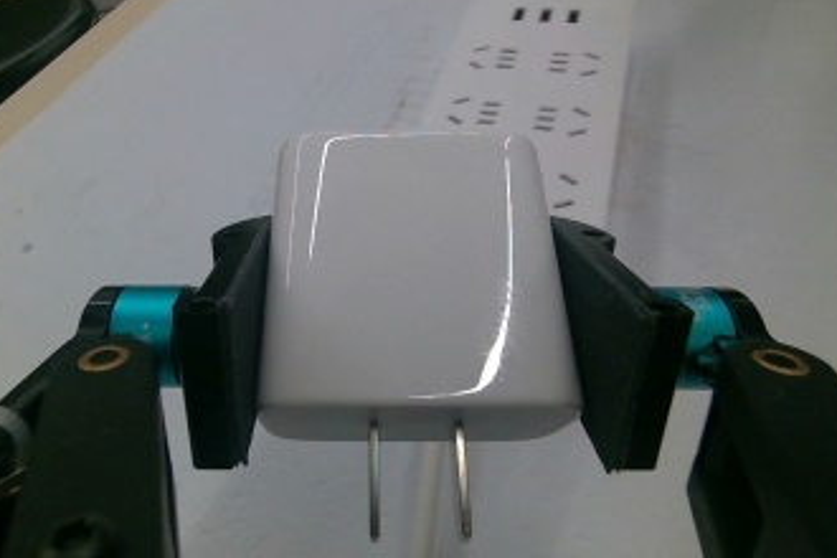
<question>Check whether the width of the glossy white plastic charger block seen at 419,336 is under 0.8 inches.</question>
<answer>No.</answer>
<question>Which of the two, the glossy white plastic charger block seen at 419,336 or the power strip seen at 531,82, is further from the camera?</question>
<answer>power strip</answer>
